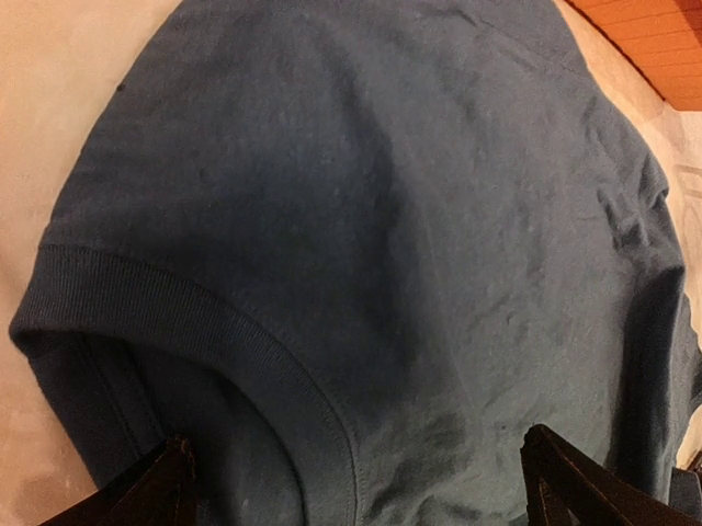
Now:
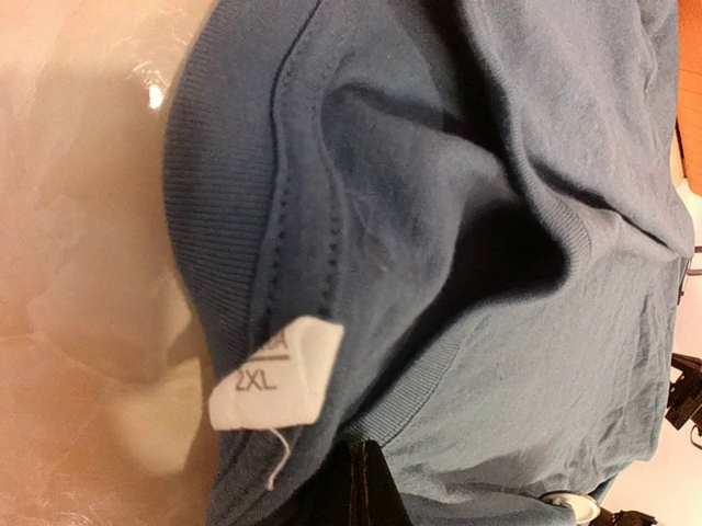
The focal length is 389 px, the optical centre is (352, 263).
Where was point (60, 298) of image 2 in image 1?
out of view
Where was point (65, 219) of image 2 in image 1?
out of view
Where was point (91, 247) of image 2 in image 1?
out of view
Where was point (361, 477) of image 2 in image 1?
on the gripper
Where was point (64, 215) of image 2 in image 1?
out of view
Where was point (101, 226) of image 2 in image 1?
out of view
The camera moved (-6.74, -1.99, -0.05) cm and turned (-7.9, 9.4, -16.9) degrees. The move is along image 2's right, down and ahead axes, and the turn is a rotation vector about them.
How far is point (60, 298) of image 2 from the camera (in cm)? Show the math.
In image 1: out of view, so can't triangulate
Depth by eye ≈ 5.0 cm
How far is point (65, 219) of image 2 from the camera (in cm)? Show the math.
In image 1: out of view, so can't triangulate
Depth by eye ≈ 4.8 cm
